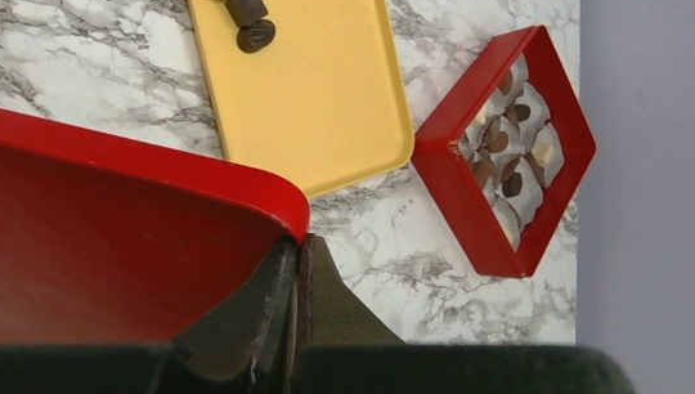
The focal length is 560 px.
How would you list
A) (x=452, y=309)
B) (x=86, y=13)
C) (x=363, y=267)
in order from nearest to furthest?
1. (x=86, y=13)
2. (x=363, y=267)
3. (x=452, y=309)

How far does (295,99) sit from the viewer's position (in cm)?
49.8

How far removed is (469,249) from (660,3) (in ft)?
1.682

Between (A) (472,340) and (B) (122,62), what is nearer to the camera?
(B) (122,62)

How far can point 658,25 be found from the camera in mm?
831

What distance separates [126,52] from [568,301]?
2.243 ft

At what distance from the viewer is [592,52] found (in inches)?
35.43

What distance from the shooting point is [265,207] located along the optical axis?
0.443ft

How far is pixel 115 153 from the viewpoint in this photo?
0.145m

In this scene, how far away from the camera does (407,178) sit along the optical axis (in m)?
0.597

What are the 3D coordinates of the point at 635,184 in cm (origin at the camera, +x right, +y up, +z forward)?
(42.2, 1.8, 83.1)

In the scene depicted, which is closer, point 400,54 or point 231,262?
point 231,262

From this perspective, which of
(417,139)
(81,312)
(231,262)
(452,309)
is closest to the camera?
(231,262)

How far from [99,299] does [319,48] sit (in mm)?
382

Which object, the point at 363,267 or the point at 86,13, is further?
the point at 363,267

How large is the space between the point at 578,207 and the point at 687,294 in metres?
0.192

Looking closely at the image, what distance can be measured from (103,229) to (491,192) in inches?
22.52

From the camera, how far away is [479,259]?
2.134 ft

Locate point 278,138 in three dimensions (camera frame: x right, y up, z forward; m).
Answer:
(-0.060, 0.051, 0.483)

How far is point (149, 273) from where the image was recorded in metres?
0.164

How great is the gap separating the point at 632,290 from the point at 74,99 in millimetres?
770

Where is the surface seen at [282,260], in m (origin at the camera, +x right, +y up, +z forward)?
(-0.014, -0.014, 0.121)

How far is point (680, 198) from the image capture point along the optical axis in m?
0.784
